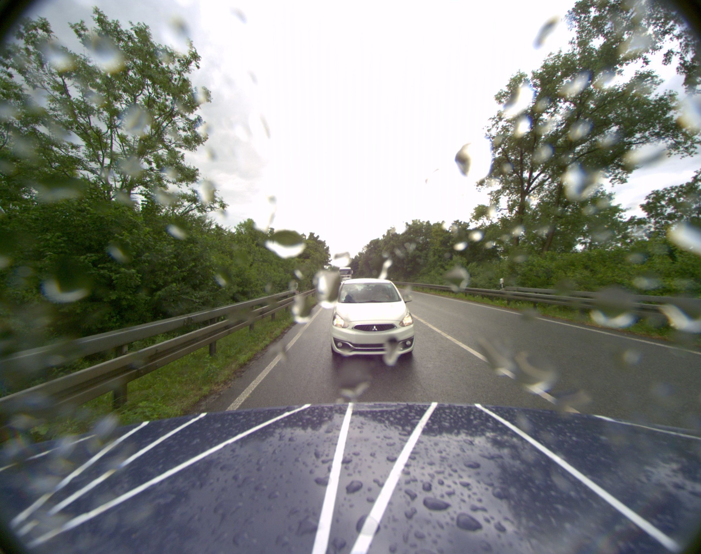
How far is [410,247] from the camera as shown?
121ft

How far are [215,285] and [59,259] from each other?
3.33 metres

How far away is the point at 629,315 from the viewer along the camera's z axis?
20.9 ft

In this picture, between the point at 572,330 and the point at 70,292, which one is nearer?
the point at 70,292

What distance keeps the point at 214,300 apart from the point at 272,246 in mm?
16956

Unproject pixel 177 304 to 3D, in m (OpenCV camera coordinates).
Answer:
(-4.37, 0.61, 6.17)

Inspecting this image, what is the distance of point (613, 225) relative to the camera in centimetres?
2174

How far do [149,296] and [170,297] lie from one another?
1430 mm

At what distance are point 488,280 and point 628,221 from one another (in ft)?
73.9

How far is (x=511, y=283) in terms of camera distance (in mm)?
13967

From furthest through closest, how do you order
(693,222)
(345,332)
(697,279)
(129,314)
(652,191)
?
(652,191) → (693,222) → (697,279) → (129,314) → (345,332)

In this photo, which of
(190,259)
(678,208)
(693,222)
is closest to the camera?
(190,259)

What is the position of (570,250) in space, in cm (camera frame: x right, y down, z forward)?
(2285, -308, 2571)

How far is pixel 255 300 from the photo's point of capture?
955 centimetres

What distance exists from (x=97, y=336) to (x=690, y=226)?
3888 cm

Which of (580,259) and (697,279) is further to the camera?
(580,259)

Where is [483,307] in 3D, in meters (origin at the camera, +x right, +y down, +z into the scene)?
(6.26, 1.32, 11.70)

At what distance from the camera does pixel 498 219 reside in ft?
96.3

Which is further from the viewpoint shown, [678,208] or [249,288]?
[678,208]

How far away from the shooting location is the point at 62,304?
16.4ft

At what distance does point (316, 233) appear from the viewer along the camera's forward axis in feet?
176

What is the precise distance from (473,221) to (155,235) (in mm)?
30220

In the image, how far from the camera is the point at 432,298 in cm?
1693
